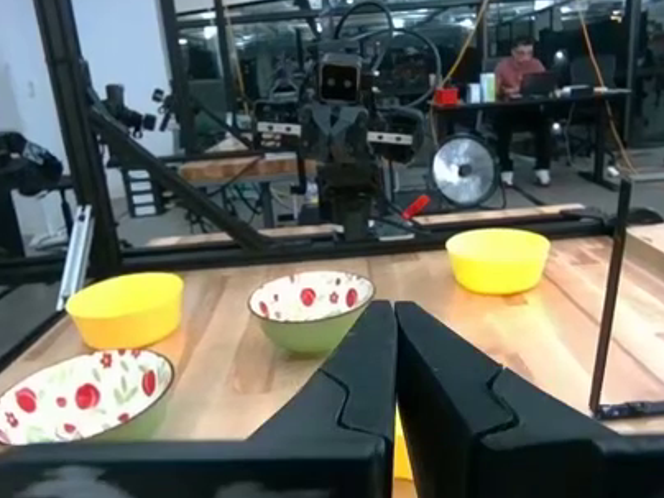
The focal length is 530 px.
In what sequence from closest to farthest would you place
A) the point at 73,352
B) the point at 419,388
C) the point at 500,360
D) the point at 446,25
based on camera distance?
the point at 419,388 < the point at 500,360 < the point at 73,352 < the point at 446,25

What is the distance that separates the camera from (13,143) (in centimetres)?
96.3

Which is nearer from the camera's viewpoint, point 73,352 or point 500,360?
point 500,360

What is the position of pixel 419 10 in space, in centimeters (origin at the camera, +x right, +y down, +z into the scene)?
(64.3, -173.4, 384.7)

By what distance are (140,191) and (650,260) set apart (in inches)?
73.55

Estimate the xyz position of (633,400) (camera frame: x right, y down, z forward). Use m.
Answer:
(0.229, 0.115, 0.397)

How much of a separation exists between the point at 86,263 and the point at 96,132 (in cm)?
17.8

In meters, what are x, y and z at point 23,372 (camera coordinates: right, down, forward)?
(-0.301, 0.121, 0.535)

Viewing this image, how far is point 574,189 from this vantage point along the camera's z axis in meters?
3.735

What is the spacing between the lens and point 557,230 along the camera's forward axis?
0.770 m

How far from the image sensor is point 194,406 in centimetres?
44.9

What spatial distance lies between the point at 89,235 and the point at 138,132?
4.814 ft

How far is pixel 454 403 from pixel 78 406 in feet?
1.387

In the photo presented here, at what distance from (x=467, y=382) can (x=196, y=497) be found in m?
0.045

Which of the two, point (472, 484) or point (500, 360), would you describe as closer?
point (472, 484)

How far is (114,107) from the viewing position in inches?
76.76

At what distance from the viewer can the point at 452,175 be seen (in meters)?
3.613

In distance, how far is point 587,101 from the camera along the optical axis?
155.59 inches

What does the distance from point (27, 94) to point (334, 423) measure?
4.176 m

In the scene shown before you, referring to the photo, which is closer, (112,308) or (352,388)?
(352,388)

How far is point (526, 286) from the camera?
60.1 cm

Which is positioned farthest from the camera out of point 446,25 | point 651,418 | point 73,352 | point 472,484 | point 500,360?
point 446,25

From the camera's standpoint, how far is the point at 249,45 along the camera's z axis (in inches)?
155.66
